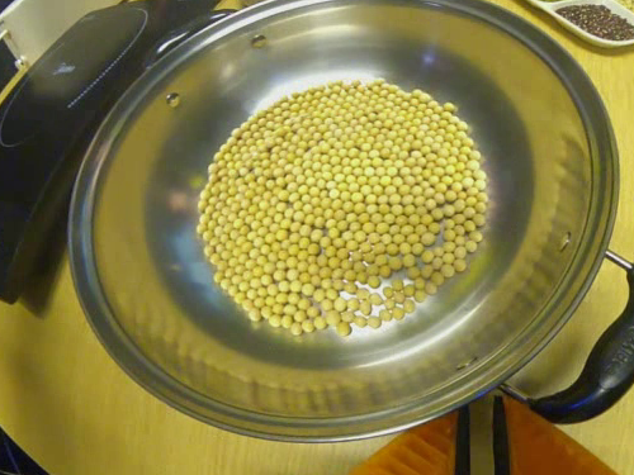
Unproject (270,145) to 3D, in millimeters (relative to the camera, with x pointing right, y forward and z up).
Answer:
(-29, 229, 59)

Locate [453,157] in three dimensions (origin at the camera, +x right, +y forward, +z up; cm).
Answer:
(6.7, 19.2, 4.6)

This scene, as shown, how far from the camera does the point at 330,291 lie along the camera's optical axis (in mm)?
186

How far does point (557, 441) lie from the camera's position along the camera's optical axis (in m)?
0.088

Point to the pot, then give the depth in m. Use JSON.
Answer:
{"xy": [345, 207], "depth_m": 0.200}

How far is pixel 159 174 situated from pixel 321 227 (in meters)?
0.109

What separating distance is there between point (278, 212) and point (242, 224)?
0.068 ft

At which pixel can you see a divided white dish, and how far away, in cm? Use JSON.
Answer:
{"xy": [595, 4], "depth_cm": 24.9}

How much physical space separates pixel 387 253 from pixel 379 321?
0.035m

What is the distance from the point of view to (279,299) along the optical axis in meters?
0.191

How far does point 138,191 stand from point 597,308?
10.12 inches

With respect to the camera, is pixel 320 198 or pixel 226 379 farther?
pixel 320 198

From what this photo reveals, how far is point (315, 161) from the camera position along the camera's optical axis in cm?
21.7

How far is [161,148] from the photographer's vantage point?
0.229 meters

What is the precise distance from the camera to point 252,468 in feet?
0.573

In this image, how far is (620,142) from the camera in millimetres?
195

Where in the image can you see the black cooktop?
[39, 118]

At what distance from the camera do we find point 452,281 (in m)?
0.171

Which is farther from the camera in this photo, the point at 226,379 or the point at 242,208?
the point at 242,208
